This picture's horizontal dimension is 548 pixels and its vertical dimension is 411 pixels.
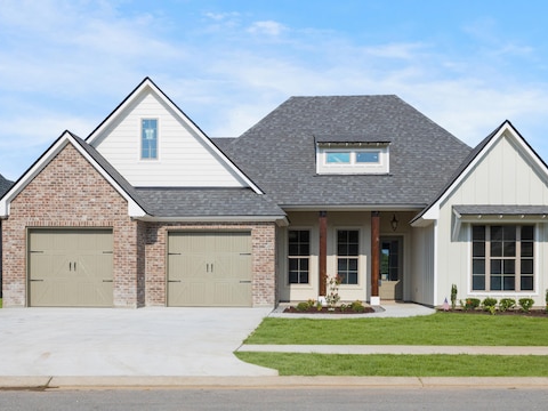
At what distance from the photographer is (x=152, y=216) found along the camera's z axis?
69.4ft

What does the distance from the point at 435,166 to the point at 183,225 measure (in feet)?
31.9

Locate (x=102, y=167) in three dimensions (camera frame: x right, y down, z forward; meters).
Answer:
(-5.40, -1.20, 20.64)

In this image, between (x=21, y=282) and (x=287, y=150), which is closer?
(x=21, y=282)

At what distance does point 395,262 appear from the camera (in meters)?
25.6

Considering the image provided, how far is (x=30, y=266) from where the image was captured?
2136 centimetres

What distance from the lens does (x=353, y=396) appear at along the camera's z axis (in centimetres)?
861

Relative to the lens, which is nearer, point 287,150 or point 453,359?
point 453,359

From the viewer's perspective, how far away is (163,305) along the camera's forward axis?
2192 cm

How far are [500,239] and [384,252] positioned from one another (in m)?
5.39

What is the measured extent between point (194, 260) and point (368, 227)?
23.0ft

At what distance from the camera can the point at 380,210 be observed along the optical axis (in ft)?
78.4

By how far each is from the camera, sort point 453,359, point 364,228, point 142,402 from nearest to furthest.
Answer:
point 142,402 → point 453,359 → point 364,228

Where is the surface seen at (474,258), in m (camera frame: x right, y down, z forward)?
(6.51, 1.72, 21.31)

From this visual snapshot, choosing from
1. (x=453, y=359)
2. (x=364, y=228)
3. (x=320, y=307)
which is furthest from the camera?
(x=364, y=228)

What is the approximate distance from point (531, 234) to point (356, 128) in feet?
25.8

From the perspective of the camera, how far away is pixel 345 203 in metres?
22.8

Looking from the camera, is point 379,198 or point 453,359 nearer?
point 453,359

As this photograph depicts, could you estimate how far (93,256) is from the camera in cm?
2122

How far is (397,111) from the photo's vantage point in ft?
89.2

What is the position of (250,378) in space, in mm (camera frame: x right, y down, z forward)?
(-340, 2511, 9533)

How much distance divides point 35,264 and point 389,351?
44.8 ft

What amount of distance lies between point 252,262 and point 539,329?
30.4 ft
